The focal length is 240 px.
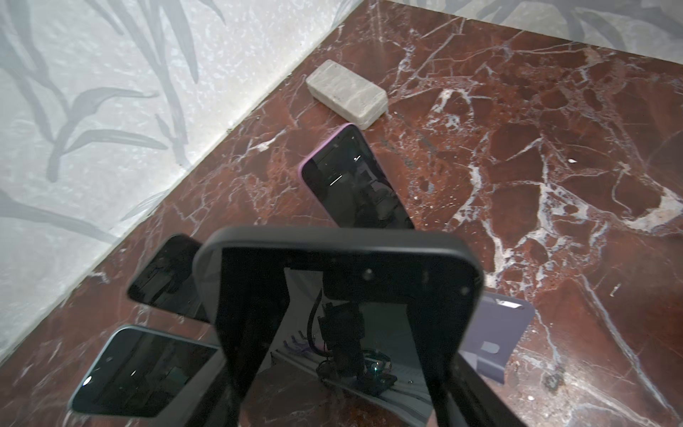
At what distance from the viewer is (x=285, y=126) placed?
0.48 metres

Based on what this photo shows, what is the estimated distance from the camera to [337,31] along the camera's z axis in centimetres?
55.8

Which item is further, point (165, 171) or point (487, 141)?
point (165, 171)

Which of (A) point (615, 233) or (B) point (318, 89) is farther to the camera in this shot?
(B) point (318, 89)

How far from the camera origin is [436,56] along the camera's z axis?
44.5cm

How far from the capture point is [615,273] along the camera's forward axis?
0.25 m

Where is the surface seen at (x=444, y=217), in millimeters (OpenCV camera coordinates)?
(142, 6, 324)

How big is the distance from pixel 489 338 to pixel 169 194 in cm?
57.0

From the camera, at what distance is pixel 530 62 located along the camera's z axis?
385 millimetres

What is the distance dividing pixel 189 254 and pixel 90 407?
0.14 meters

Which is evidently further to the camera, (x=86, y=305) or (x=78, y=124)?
(x=86, y=305)

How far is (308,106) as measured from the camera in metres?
0.48

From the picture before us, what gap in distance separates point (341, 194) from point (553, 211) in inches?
10.53

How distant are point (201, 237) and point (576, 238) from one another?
53.5 centimetres

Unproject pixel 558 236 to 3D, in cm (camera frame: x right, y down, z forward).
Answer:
(25.7, 2.7, 28.0)

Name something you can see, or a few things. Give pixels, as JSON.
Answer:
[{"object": "dark-cased phone", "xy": [333, 242]}]

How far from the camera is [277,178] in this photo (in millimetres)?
429

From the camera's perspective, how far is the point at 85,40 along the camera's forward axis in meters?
0.34
